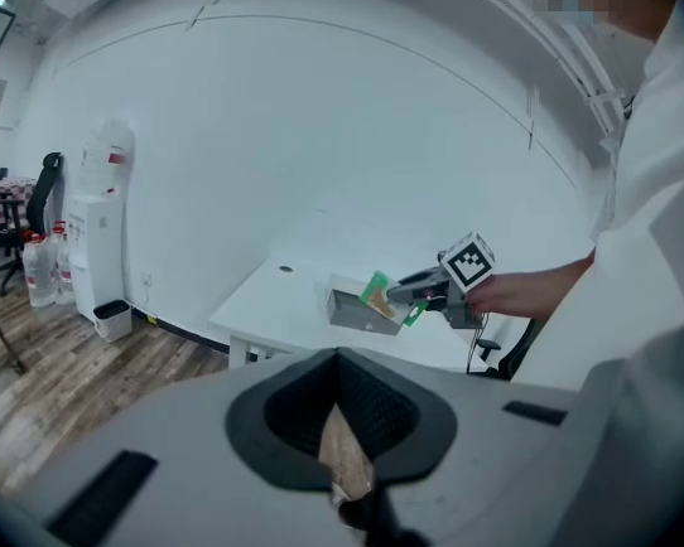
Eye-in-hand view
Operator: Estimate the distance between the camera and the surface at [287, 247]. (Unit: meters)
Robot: Roughly 0.931 meters.
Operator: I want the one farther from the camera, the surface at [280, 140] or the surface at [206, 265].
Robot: I'd go with the surface at [206, 265].
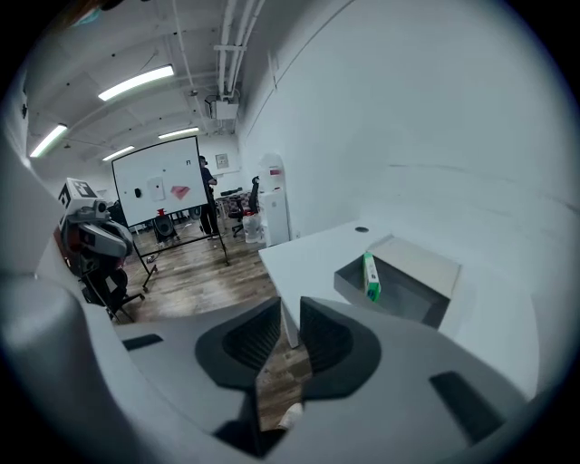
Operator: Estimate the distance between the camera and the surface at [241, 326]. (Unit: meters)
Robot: Roughly 0.064 meters.
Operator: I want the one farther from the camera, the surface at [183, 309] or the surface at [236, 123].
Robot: I'd go with the surface at [236, 123].
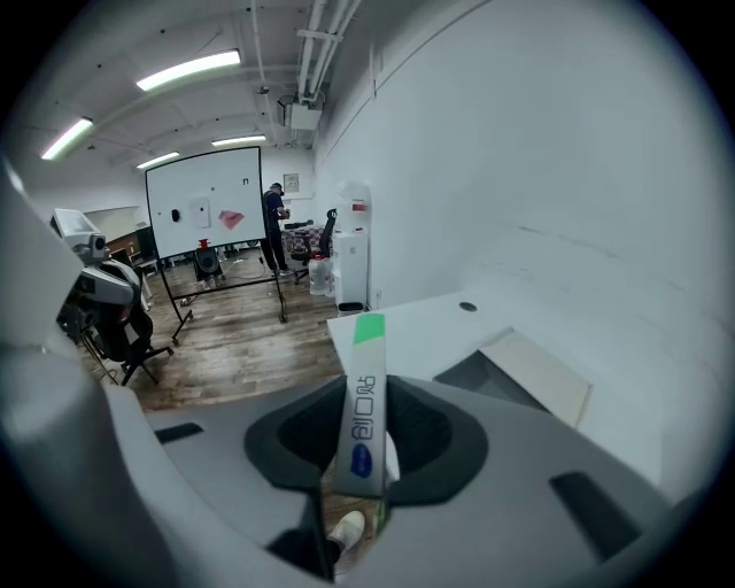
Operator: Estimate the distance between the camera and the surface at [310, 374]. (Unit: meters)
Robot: Roughly 1.129 meters.
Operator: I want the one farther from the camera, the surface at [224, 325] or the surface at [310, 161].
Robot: I'd go with the surface at [310, 161].
